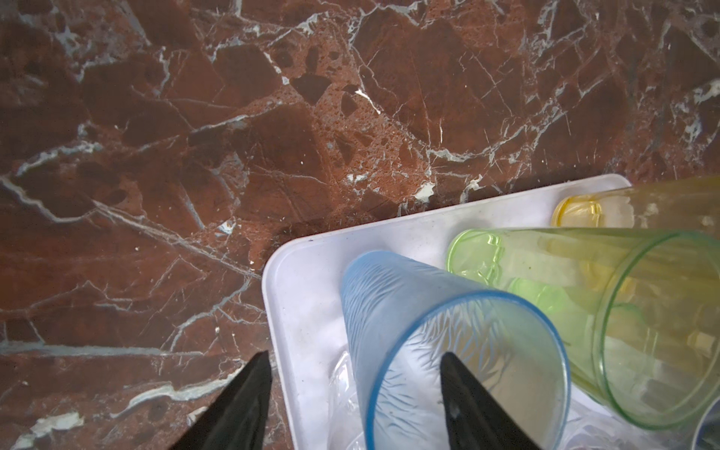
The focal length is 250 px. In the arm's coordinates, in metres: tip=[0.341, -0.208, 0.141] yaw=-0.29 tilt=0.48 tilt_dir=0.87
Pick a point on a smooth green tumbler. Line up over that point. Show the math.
Smooth green tumbler: at (596, 299)
Going straight down, the gripper lands at: (327, 281)
Gap right in the image: about 0.100 m
Gap up in the image: about 0.021 m, after correcting for the viewing angle (in raw pixels, the point is below the landing spot)
Image right, in the arm's axes = (cos(yaw), sin(yaw)) = (cos(-0.29), sin(-0.29)) = (0.958, -0.286)
Image up, in the arm's axes = (-sin(yaw), cos(yaw)) = (0.286, 0.958)
Move = gap right * image right + gap up * image up = 0.100 * (0.958, -0.286) + 0.021 * (0.286, 0.958) = (0.102, -0.008) m
New position = tip + move = (0.341, -0.208) + (0.102, -0.008) = (0.443, -0.216) m
Length of the move = sqrt(0.102^2 + (-0.008)^2) = 0.102 m
Lined up already (within 0.02 m)? 0.102 >= 0.02, so no
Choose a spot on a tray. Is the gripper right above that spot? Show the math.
Tray: at (306, 266)
Going straight down, the gripper lands at: (327, 281)
Gap right in the image: about -0.019 m
Gap up in the image: about 0.013 m
Image right, in the arm's axes = (cos(yaw), sin(yaw)) = (cos(-0.29), sin(-0.29)) = (0.958, -0.286)
Image up, in the arm's axes = (-sin(yaw), cos(yaw)) = (0.286, 0.958)
Move = gap right * image right + gap up * image up = -0.019 * (0.958, -0.286) + 0.013 * (0.286, 0.958) = (-0.014, 0.018) m
New position = tip + move = (0.341, -0.208) + (-0.014, 0.018) = (0.327, -0.190) m
Length of the move = sqrt((-0.014)^2 + 0.018^2) = 0.023 m
Lined up (within 0.02 m)? 0.023 >= 0.02, so no
